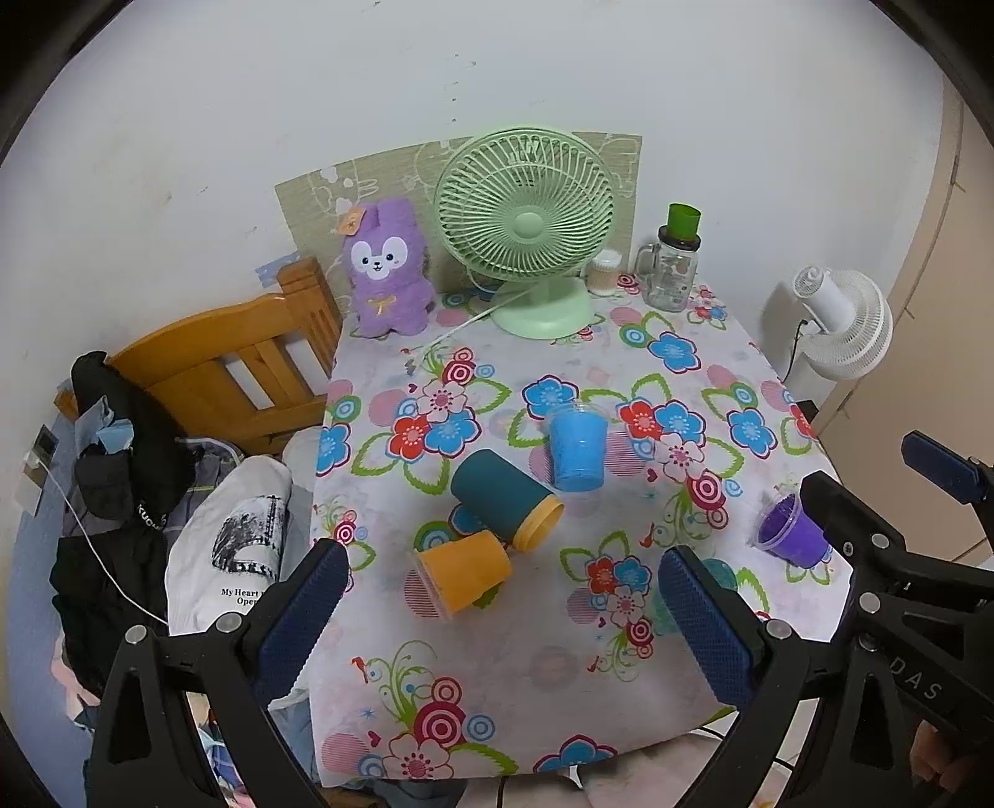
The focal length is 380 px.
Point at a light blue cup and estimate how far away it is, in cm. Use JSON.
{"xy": [578, 427], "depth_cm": 39.7}
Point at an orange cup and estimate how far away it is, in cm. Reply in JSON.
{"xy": [460, 570], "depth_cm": 32.1}
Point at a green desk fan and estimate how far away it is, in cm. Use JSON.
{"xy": [522, 200], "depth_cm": 35.7}
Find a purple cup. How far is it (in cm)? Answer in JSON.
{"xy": [784, 531], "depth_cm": 30.4}
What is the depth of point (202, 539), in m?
0.501
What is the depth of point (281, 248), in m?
0.524
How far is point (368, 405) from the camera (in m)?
0.523
